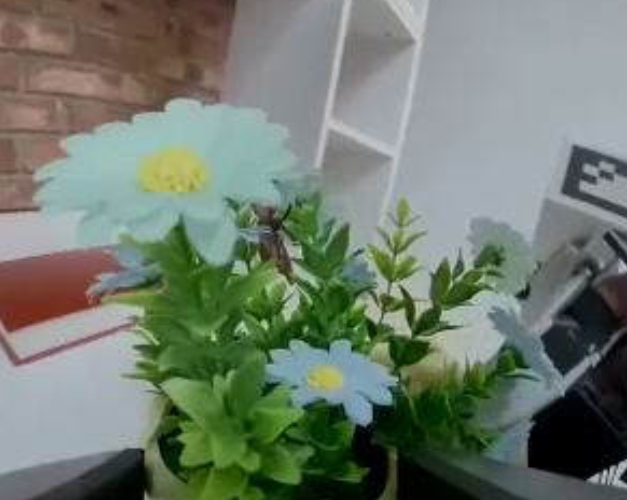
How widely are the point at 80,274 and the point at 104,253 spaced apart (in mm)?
77

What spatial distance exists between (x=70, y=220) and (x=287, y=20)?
44.0 cm

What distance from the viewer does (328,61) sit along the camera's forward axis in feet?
1.413

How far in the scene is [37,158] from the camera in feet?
1.282

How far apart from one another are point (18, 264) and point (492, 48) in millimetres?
1147

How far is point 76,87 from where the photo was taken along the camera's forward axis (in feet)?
1.347

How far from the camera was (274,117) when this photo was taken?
488 mm

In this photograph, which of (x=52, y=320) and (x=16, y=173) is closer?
(x=52, y=320)

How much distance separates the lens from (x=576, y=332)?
0.383 ft

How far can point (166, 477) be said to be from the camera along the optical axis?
0.259 ft

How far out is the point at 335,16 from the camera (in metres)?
0.417

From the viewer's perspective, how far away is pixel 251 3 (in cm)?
49.2

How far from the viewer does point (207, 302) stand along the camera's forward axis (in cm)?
8.3

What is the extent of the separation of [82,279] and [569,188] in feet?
1.332

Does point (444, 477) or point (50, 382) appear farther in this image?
point (50, 382)

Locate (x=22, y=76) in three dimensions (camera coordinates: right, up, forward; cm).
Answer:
(-40.2, 26.6, 33.9)

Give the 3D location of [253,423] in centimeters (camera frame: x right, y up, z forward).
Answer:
(-1.5, -4.5, 7.6)

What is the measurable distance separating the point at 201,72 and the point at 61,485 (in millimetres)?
694

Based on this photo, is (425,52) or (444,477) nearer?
(444,477)

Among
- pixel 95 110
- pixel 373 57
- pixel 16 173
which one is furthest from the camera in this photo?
pixel 373 57

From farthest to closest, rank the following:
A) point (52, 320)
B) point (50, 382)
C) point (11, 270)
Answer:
point (11, 270) → point (52, 320) → point (50, 382)

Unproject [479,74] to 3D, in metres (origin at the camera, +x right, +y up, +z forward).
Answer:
(0.468, 0.498, 0.841)

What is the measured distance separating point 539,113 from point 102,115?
3.283ft
